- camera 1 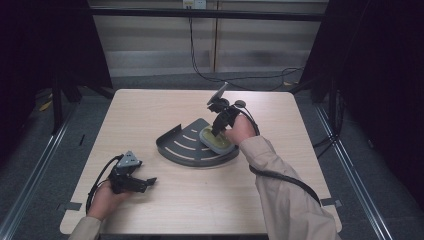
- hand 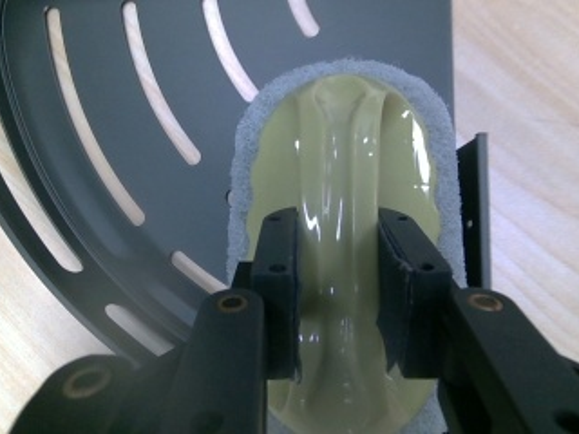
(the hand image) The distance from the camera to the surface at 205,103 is 0.188 m.
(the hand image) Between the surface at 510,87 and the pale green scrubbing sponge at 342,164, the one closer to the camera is the pale green scrubbing sponge at 342,164.
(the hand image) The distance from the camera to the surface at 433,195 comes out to 0.128 m.
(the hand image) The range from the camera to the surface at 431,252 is 0.082 m.
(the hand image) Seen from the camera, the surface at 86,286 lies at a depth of 0.172 m.
